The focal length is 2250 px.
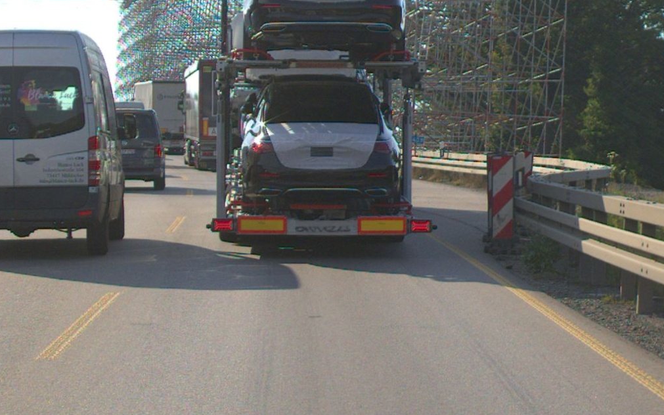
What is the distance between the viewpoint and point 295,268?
2475 cm

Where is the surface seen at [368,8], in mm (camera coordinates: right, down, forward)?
(402, -2213, 25132)

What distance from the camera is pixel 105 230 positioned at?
25.7 meters

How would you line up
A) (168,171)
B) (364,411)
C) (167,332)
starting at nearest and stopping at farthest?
(364,411), (167,332), (168,171)

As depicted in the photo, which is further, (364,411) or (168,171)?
(168,171)

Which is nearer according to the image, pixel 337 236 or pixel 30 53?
pixel 30 53

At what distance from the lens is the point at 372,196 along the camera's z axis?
83.4 feet

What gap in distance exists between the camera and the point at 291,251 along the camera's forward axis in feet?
90.5

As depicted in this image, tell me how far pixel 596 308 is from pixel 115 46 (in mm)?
9472

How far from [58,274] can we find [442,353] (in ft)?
28.3

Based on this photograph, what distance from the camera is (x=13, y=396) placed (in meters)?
12.8

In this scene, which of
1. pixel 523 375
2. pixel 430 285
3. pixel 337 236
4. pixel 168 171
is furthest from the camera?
pixel 168 171

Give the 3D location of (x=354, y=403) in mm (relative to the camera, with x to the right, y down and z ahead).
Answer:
(129, 1080, 12512)

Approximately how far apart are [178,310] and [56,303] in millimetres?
1353

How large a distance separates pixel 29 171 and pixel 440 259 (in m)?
4.77

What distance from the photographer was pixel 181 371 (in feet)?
46.5

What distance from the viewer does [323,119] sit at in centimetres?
2548

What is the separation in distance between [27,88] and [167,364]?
35.9 ft

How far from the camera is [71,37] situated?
25.2m

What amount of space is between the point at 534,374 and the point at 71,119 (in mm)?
11891

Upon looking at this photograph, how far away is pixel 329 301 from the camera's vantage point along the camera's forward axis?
65.0 feet

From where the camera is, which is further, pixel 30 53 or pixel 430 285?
pixel 30 53

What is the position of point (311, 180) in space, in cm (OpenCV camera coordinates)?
(-23, -30, 2524)
